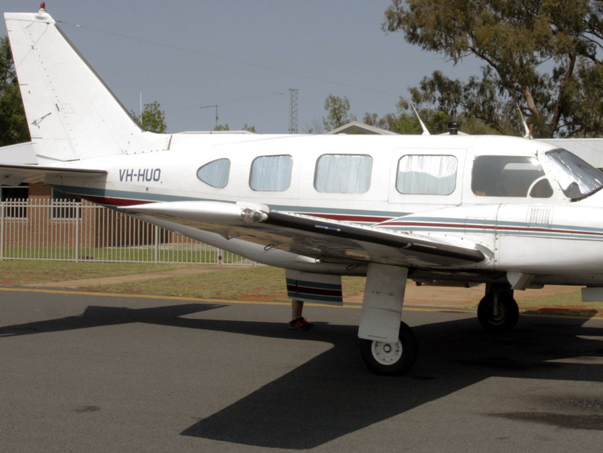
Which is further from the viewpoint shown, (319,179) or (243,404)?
(319,179)

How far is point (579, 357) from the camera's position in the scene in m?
8.85

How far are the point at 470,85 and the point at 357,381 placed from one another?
34.5 m

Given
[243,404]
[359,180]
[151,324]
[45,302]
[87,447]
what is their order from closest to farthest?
[87,447], [243,404], [359,180], [151,324], [45,302]

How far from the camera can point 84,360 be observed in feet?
28.8

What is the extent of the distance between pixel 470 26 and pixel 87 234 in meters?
22.0

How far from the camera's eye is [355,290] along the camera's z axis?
15.8m

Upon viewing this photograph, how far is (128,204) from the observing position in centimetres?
1079

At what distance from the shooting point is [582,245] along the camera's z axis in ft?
23.6

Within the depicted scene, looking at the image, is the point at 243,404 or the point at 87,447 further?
the point at 243,404

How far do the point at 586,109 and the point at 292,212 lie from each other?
3321 centimetres

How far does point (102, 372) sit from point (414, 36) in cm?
3493

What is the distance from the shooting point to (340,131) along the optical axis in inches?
968

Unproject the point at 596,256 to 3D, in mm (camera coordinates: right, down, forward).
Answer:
(2937, 302, 7149)

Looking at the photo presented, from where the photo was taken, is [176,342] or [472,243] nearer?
[472,243]

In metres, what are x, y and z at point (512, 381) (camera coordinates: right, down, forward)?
(2.22, 1.63, 7.67)

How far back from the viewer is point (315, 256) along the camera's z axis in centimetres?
803

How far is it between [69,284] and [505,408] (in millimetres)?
12475

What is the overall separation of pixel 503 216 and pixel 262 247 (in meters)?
3.35

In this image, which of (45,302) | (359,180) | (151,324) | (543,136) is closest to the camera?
(359,180)

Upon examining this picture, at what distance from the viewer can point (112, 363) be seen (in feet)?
28.5

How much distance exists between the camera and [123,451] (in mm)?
5579

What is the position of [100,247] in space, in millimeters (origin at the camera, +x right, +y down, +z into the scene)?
(-7910, 814, 29946)
